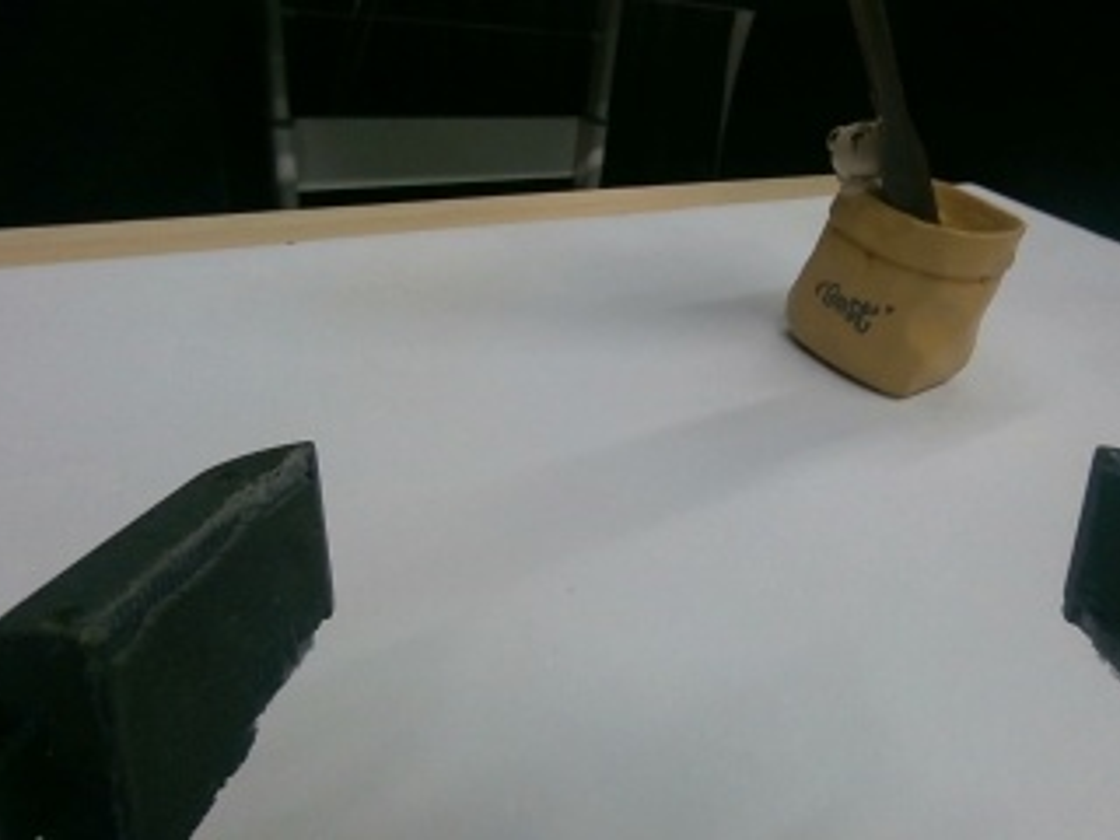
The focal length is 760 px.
How wide is the tan sack-shaped cup, for grasping purposes in centimetres?
Answer:
7.6
depth from camera for the tan sack-shaped cup
Report lengths in centimetres.
Answer:
30.6
